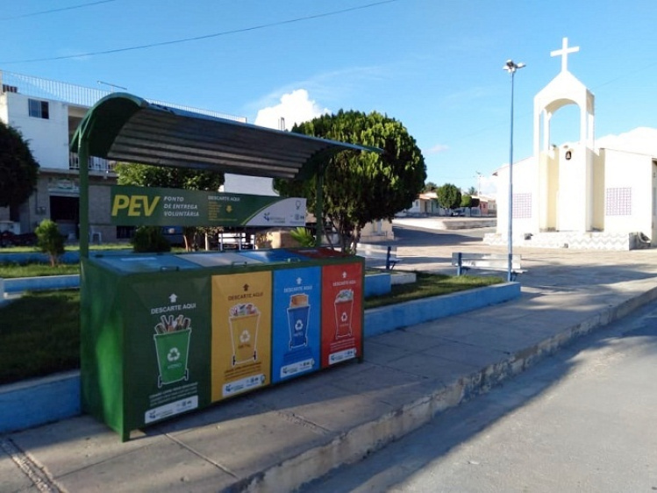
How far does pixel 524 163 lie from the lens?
35738mm

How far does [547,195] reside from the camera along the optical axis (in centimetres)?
3552

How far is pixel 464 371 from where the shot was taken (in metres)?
5.61

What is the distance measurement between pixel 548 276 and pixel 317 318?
13002mm

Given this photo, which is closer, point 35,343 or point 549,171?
point 35,343

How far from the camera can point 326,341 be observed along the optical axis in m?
5.29

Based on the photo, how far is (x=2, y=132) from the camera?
51.6ft

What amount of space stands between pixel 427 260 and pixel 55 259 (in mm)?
14495

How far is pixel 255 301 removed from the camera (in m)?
4.54

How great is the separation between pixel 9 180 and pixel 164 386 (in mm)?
14295

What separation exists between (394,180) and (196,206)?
19.3 feet

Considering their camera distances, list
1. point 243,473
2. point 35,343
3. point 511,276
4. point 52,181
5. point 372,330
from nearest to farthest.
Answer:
point 243,473 → point 35,343 → point 372,330 → point 511,276 → point 52,181

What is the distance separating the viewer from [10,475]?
3160mm

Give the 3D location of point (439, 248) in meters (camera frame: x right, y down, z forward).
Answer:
(6.61, 0.13, 30.04)

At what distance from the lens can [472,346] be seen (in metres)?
6.80

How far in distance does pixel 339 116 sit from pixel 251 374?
754 cm

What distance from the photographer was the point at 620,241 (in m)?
29.6

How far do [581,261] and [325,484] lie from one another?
2145cm

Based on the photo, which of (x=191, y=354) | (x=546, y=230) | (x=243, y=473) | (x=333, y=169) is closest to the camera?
(x=243, y=473)

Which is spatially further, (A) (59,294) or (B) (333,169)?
(B) (333,169)

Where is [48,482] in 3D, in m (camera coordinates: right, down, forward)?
(-1.71, 1.44, 3.10)

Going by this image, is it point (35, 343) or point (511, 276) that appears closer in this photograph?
point (35, 343)

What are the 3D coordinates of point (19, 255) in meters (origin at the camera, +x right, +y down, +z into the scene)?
(-7.93, 0.24, 13.01)
